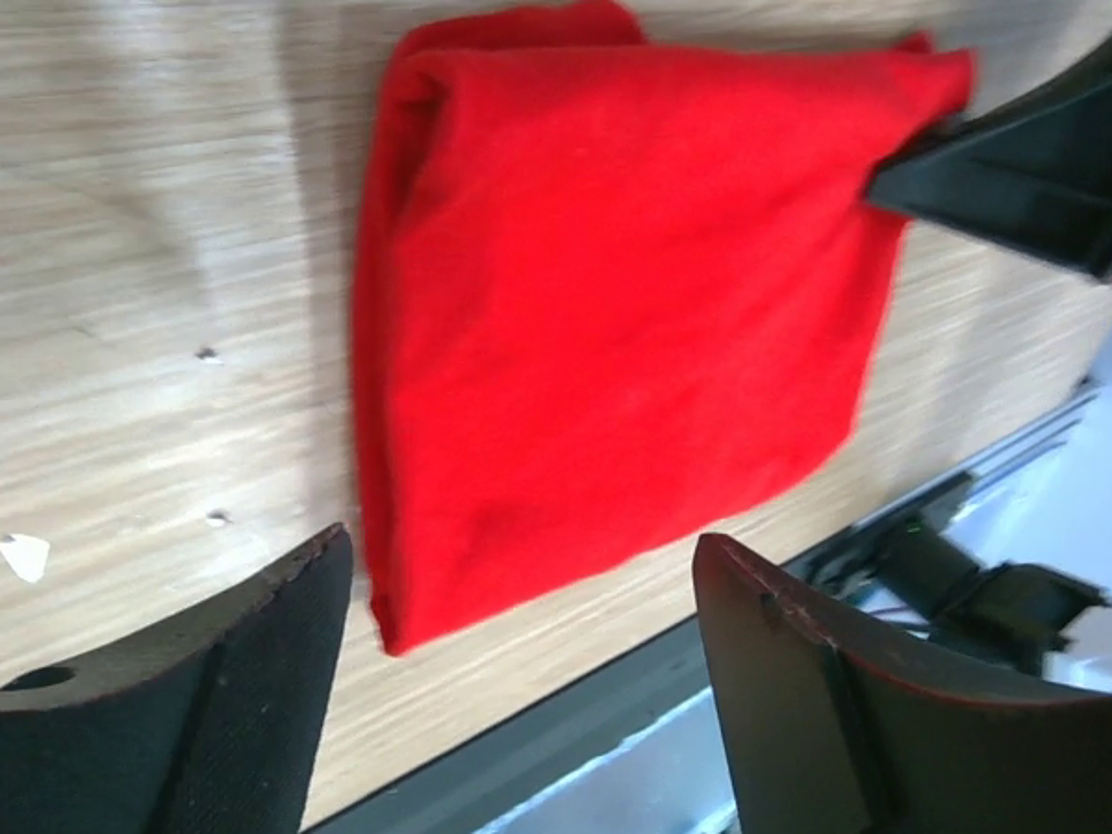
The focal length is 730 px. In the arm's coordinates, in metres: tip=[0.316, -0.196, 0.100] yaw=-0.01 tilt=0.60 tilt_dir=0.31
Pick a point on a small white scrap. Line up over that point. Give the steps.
Small white scrap: at (21, 551)
Spot straight below the gripper: (396, 387)
Error right in the image ≈ -0.097 m
Error up in the image ≈ -0.030 m
Image right, in the arm's axes = (cos(yaw), sin(yaw)) = (cos(-0.01), sin(-0.01)) = (1.000, -0.010)
Image up, in the arm's axes = (-sin(yaw), cos(yaw)) = (0.010, 1.000)
Move = error right × image right + error up × image up = -0.097 × (1.000, -0.010) + (-0.030) × (0.010, 1.000) = (-0.097, -0.029) m
Target = tip + move = (0.316, -0.196) + (-0.097, -0.029) = (0.219, -0.225) m
Length of the move = √((-0.097)² + (-0.029)²) = 0.101 m
Lined up before the move (within 0.02 m)? 0.101 ≥ 0.02, so no
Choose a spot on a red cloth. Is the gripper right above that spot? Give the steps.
Red cloth: at (623, 273)
Spot straight below the gripper: (396, 387)
Error right in the image ≈ 0.073 m
Error up in the image ≈ 0.014 m
Image right, in the arm's axes = (cos(yaw), sin(yaw)) = (cos(-0.01), sin(-0.01)) = (1.000, -0.010)
Image up, in the arm's axes = (-sin(yaw), cos(yaw)) = (0.010, 1.000)
Move = error right × image right + error up × image up = 0.073 × (1.000, -0.010) + 0.014 × (0.010, 1.000) = (0.073, 0.013) m
Target = tip + move = (0.316, -0.196) + (0.073, 0.013) = (0.389, -0.183) m
Length of the move = √(0.073² + 0.013²) = 0.074 m
Lined up (within 0.02 m)? 0.074 ≥ 0.02, so no
